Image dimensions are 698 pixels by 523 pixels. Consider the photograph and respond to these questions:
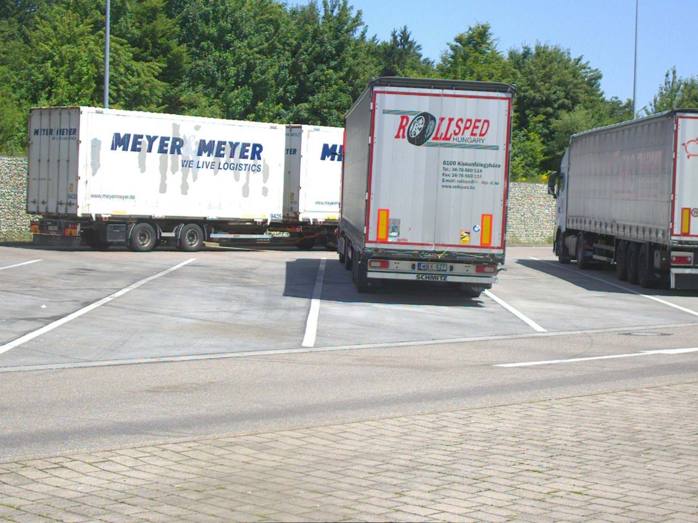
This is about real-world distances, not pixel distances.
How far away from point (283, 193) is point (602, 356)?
2965cm

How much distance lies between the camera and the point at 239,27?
2237 inches

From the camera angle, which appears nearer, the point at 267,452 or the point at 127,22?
the point at 267,452

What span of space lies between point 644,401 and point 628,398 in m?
0.15

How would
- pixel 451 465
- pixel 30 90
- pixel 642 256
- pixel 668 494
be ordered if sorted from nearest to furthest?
pixel 668 494, pixel 451 465, pixel 642 256, pixel 30 90

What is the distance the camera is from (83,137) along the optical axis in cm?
4181

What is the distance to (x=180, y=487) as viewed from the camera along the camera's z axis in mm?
7902

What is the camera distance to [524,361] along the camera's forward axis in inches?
681

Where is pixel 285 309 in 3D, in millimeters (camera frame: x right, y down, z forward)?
(-1032, 779, 24412)

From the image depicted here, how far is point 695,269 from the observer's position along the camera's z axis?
106ft

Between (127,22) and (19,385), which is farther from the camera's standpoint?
(127,22)

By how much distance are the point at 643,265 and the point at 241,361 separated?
70.1 feet

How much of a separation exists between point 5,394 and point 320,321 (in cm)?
986

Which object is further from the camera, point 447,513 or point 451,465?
point 451,465

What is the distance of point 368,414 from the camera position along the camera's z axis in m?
11.9

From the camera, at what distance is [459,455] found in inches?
363

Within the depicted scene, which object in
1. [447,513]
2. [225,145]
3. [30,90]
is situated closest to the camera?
[447,513]

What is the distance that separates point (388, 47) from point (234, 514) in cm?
5746

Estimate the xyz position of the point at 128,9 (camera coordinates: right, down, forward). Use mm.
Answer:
(-8115, -9233, 54952)

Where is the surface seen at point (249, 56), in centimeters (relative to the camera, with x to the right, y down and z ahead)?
(-380, -783, 5731)

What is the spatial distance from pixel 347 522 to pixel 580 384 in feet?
25.0

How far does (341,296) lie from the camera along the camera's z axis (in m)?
27.7

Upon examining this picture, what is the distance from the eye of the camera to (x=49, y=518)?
7.05 meters
